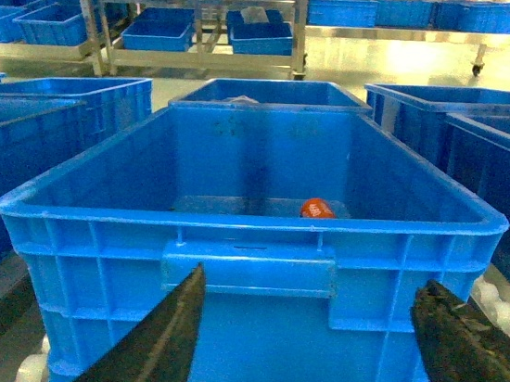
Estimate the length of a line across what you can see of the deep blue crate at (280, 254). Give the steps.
True span ≈ 29.6 cm
Opposite edges: (11, 238), (486, 267)
Span in the image = √((486 - 11)² + (267 - 238)²) = 476 px
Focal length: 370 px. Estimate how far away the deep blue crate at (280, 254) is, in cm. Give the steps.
Distance from the camera = focal length · true span / span in the image = 370 · 29.6 / 476 = 23.0 cm
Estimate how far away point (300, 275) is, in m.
0.219
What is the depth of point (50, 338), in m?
0.267
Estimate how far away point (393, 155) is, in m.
0.414
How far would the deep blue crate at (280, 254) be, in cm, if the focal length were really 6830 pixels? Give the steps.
Distance from the camera = focal length · true span / span in the image = 6830 · 29.6 / 476 = 424.7 cm
